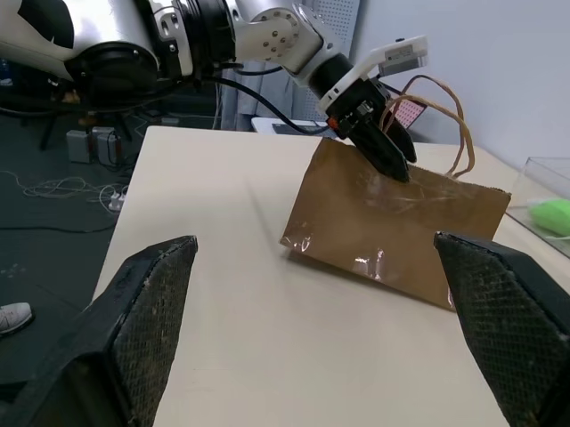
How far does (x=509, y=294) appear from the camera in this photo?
0.229 feet

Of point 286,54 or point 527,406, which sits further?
point 286,54

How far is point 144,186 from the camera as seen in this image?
1.528 feet

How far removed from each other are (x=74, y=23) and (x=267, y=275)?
0.259 metres

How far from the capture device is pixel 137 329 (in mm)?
64

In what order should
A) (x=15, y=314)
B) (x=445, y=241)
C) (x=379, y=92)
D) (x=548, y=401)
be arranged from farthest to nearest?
(x=15, y=314)
(x=379, y=92)
(x=445, y=241)
(x=548, y=401)

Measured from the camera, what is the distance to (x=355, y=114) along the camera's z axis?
0.320m

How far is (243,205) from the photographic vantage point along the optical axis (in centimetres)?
45.5

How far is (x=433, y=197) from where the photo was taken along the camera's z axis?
33.8cm

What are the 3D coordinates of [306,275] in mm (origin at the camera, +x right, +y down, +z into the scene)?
(27, 64, 361)

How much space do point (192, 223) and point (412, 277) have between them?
24.7 cm

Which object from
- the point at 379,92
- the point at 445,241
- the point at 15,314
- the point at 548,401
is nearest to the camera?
the point at 548,401

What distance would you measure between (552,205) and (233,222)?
0.459 meters

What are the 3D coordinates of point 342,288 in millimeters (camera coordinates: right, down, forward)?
(62, 76, 352)

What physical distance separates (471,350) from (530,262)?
0.027m

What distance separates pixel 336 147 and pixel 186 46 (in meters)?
0.164

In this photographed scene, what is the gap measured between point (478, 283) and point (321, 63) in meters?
0.299

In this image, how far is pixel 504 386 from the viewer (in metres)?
0.071

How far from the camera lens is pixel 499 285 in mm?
73

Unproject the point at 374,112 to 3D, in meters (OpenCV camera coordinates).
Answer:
(0.086, -0.093, 0.323)

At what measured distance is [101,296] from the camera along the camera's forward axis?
6.7cm

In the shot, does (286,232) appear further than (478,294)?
Yes

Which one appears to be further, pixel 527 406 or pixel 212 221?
pixel 212 221
